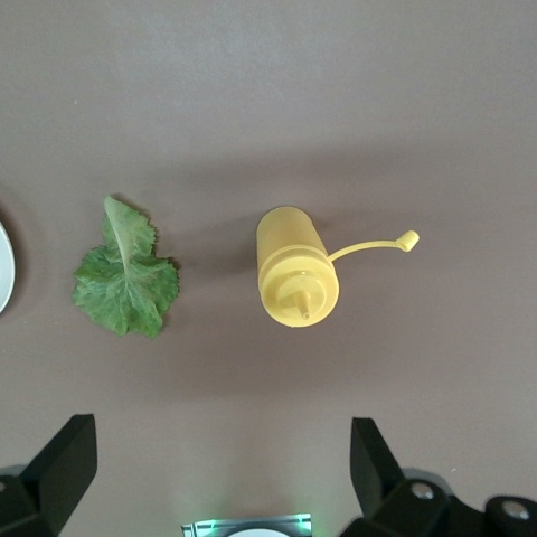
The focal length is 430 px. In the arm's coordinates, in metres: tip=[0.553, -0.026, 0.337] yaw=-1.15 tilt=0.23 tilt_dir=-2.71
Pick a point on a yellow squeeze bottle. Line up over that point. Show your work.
Yellow squeeze bottle: at (297, 273)
Going straight down, the gripper lands at: (242, 221)
Error right in the picture: about 0.043 m
Error up in the picture: about -0.001 m
Picture right, in the arm's axes = (cos(yaw), sin(yaw)) = (cos(-1.15), sin(-1.15)) = (0.408, -0.913)
Picture up, in the arm's axes = (-sin(yaw), cos(yaw)) = (0.913, 0.408)
Move = error right * picture right + error up * picture up = 0.043 * (0.408, -0.913) + (-0.001) * (0.913, 0.408) = (0.017, -0.040) m
New position = tip + move = (0.553, -0.026) + (0.017, -0.040) = (0.570, -0.066) m
Distance to move = sqrt(0.017^2 + (-0.040)^2) = 0.043 m
Lined up already (within 0.02 m)? 0.043 >= 0.02, so no
